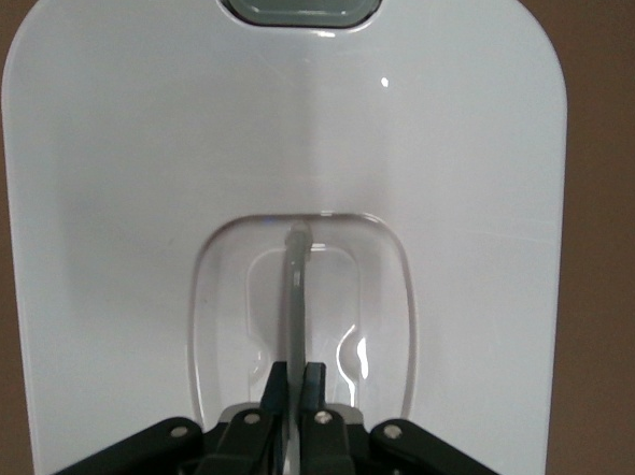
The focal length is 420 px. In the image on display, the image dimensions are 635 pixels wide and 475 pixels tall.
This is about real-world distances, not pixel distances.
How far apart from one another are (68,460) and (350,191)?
180 mm

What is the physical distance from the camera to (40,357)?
187 mm

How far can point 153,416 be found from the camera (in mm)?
181

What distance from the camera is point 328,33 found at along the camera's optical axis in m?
0.173

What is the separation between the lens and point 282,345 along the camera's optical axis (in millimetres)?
178

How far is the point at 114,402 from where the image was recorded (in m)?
0.180

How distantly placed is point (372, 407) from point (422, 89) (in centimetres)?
14.0

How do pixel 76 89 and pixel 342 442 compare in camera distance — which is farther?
pixel 76 89

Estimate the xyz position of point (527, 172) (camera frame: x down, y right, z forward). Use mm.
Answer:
(-28, 89, 175)

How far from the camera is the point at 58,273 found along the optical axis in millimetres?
182

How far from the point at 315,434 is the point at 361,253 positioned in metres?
0.085

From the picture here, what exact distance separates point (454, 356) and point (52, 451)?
19.1 centimetres

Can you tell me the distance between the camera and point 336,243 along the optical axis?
17.7 cm

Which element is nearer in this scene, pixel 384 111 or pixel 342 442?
pixel 342 442

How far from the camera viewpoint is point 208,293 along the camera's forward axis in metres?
0.177

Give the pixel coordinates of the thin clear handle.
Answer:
(297, 293)

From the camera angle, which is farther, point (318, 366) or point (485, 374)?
point (485, 374)

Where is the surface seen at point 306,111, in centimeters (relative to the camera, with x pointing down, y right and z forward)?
(-5.4, -0.5, 17.8)
